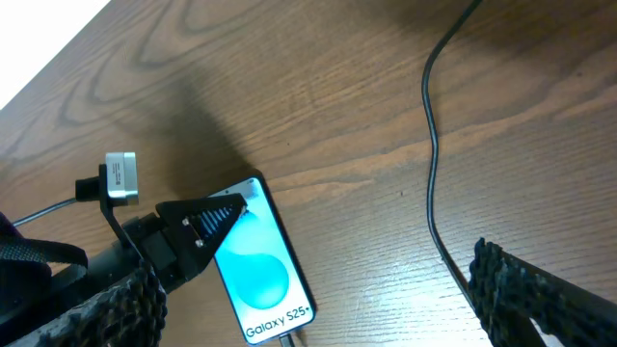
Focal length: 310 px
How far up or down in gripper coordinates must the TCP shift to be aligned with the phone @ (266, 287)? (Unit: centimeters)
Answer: 17.3 cm down
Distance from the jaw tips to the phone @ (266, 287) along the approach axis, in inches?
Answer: 6.8 in
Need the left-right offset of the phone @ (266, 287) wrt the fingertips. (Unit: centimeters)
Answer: 4.2 cm to the left
